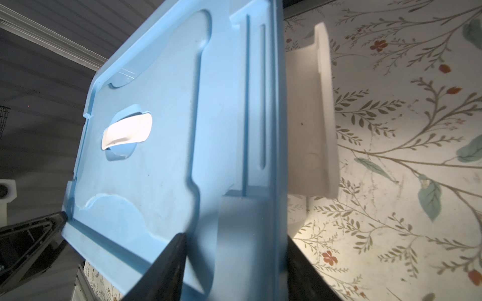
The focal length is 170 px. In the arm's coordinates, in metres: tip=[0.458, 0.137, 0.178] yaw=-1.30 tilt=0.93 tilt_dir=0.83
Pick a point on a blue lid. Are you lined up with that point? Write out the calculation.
Blue lid: pixel (196, 70)
Going straight down, the gripper lands at: (230, 242)
Error right in the picture ~ -0.019 m
Error up in the picture ~ 0.105 m
Picture right, in the arm's axes = (cos(yaw), sin(yaw)) = (cos(-1.30), sin(-1.30)) = (0.267, -0.964)
Picture up, in the arm's axes = (-sin(yaw), cos(yaw)) = (0.964, 0.267)
Move = error right * picture right + error up * picture up = -0.019 * (0.267, -0.964) + 0.105 * (0.964, 0.267) = (0.096, 0.046) m
Goal = tip + move = (0.458, 0.137) + (0.096, 0.046) = (0.554, 0.183) m
Length of the move = sqrt(0.096**2 + 0.046**2) = 0.106 m
Lined up (within 0.02 m)? 0.106 >= 0.02, so no
